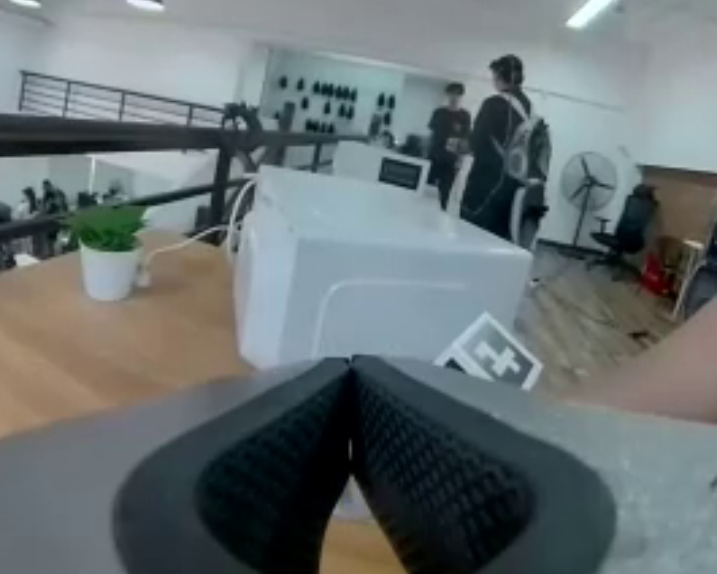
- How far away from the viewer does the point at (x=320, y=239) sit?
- roughly 16.0in
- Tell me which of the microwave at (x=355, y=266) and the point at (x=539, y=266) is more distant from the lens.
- the point at (x=539, y=266)
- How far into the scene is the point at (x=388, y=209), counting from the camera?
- roughly 23.9in
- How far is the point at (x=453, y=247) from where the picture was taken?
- roughly 18.3in
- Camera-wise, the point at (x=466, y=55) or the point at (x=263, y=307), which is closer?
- the point at (x=263, y=307)
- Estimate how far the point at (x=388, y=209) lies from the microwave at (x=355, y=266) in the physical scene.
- roughly 8.2in
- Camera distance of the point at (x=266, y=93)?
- roughly 202.5in
